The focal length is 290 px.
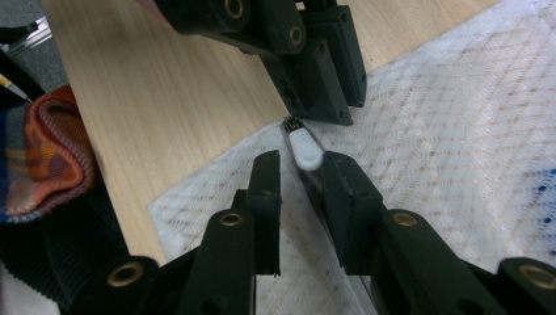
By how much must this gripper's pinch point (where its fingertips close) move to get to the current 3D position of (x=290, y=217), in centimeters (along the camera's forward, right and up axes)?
(0.7, -0.3, -1.9)

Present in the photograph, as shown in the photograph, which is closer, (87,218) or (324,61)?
(324,61)

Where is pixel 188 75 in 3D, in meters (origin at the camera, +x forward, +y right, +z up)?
(0.146, -0.046, 0.042)

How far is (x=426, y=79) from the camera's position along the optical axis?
122mm

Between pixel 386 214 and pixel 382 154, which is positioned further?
pixel 382 154

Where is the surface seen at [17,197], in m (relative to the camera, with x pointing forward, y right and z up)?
(0.121, -0.112, -0.017)

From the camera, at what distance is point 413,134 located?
0.386ft

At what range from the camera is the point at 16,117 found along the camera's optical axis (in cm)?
19.1

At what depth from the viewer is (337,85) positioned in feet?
0.32

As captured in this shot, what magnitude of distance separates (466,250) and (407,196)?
0.03m

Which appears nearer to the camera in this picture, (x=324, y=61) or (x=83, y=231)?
(x=324, y=61)

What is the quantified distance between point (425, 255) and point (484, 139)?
0.276 ft

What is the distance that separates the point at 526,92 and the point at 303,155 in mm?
97

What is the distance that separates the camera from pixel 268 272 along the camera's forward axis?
75 millimetres

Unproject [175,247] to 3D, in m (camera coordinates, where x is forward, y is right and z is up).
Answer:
(0.123, -0.044, -0.039)

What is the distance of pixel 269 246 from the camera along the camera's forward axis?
7.3cm

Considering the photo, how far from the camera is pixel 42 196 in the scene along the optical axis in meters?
0.12

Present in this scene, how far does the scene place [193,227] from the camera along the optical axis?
0.12 metres

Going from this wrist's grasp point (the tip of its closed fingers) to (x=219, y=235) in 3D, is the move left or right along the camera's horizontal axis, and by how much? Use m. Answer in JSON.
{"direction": "left", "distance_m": 0.022}

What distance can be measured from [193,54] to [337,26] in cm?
8.6

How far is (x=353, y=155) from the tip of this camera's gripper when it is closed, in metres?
0.03

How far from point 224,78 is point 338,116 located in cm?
6.6

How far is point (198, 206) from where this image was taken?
126 millimetres

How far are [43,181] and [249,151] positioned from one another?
9.6 centimetres

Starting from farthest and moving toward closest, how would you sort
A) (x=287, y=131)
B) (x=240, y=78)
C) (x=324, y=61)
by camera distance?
(x=240, y=78) > (x=287, y=131) > (x=324, y=61)

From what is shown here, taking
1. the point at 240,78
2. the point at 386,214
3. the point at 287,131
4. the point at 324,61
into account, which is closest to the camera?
the point at 386,214

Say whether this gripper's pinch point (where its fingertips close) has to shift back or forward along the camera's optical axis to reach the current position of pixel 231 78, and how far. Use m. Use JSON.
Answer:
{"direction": "forward", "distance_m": 0.029}
